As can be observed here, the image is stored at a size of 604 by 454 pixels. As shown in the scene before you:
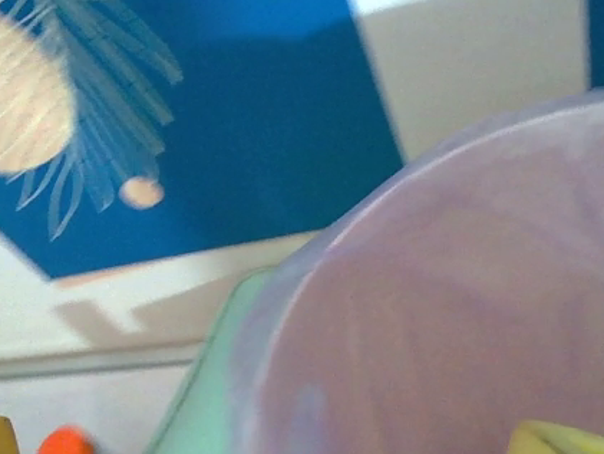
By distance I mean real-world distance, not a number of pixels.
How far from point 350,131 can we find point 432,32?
92 mm

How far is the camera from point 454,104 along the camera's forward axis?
1.299 ft

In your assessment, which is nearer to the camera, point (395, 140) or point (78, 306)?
point (395, 140)

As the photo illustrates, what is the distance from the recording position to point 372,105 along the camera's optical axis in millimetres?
403

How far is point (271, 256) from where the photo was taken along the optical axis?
540 mm

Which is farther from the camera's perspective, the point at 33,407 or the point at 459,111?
the point at 33,407

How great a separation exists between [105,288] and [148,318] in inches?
2.58

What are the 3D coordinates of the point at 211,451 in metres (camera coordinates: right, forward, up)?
(-0.072, 0.437, -0.178)

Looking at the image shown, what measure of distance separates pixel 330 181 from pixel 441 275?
19.1cm

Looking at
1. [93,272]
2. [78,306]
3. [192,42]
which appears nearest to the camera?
[192,42]

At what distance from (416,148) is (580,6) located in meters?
0.135

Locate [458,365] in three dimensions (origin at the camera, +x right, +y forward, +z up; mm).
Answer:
(90, 333, -81)

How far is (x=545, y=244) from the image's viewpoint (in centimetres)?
29.1

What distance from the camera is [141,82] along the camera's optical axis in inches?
15.95

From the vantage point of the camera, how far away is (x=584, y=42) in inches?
13.98

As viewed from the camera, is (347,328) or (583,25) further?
(583,25)

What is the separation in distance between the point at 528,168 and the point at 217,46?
0.219 metres

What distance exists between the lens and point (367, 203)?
0.252m

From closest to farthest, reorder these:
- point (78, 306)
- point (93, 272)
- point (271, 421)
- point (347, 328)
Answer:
point (271, 421) → point (347, 328) → point (93, 272) → point (78, 306)

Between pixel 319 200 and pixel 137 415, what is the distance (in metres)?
0.326

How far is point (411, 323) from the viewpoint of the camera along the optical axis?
29.1 centimetres

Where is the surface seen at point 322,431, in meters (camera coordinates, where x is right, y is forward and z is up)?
(0.008, 0.241, -0.088)

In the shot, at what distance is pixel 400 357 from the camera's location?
0.968 feet
